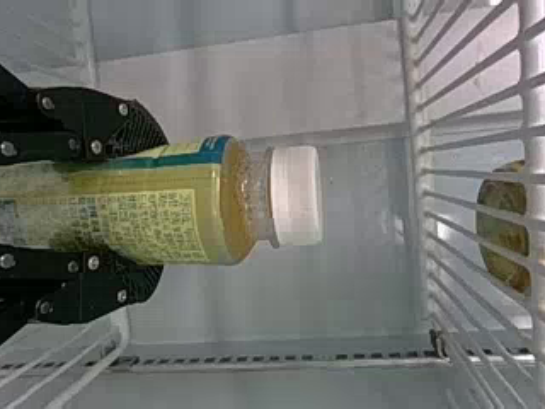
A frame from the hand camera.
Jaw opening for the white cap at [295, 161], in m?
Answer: 0.018 m
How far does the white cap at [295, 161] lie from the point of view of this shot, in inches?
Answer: 5.6 in
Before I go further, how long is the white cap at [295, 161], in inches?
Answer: 1.5 in
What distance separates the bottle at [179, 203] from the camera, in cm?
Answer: 13.4 cm
